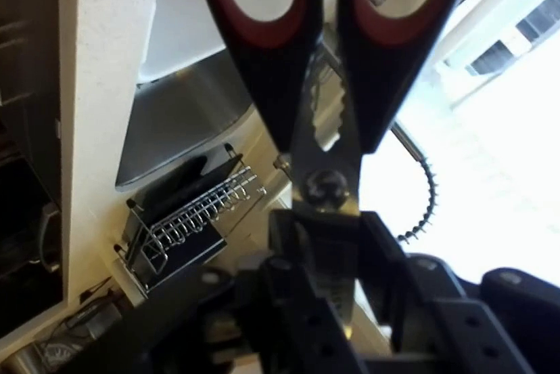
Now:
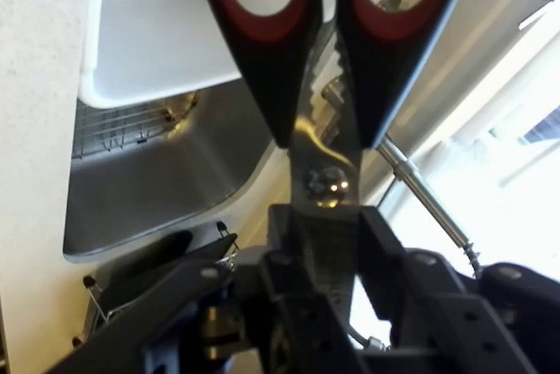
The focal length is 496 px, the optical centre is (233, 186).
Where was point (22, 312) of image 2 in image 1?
[82, 230]
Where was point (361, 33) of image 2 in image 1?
moved
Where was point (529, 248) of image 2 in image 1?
[472, 155]
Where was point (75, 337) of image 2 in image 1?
[116, 244]
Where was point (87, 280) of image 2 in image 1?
[129, 202]
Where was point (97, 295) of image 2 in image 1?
[139, 214]
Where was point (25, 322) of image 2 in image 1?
[83, 237]
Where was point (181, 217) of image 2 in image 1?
[196, 143]
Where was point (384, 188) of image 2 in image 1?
hidden
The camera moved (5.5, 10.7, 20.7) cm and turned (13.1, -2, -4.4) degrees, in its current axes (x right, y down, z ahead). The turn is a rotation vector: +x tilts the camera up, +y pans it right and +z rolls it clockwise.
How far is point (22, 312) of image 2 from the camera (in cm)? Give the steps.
Match in image 1: (82, 230)
Lens distortion: small
Without the rotation = (82, 230) rotated by (-13.1, 2, 4.4) degrees = (87, 336)
Parallax in x = 87 - 22 = 65 px
Pixels from centre = 87 - 233 = -146 px
Depth = (focal length * move right - pixels from centre * move ahead) / parallax = (496 * 5.5 - (-146) * 20.7) / 65 = (2728 - (-3022.2)) / 65 = 5750.2 / 65 = 88.5 cm
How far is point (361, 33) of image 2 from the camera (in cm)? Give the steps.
Match in image 1: it moved, so can't triangulate
Depth by eye ≈ 13.0 cm
